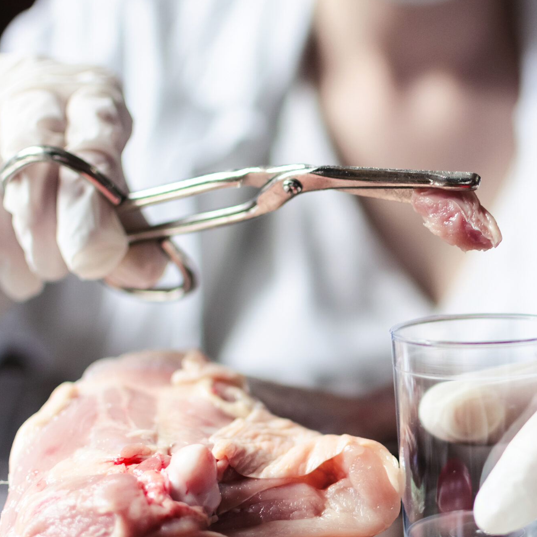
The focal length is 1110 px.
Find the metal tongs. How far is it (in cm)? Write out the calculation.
Location: (260, 204)
Edge pixels: (4, 183), (478, 183)
Size in pixels = 478 - 4 = 474 px
Real size ≈ 16.3 cm
Depth = focal length * real size / size in pixels = 1110 * 16.3 / 474 = 38.2 cm
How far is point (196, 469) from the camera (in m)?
0.331
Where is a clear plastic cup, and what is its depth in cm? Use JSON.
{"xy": [473, 426], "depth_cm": 34.5}
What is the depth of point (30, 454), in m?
0.372
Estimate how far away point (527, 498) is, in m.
0.317
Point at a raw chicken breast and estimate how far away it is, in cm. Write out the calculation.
Location: (179, 478)
Edge pixels: (9, 480), (399, 471)
Size in pixels = sqrt((399 - 9)^2 + (480 - 471)^2) = 390 px
Real size ≈ 12.2 cm
Depth = focal length * real size / size in pixels = 1110 * 12.2 / 390 = 34.7 cm
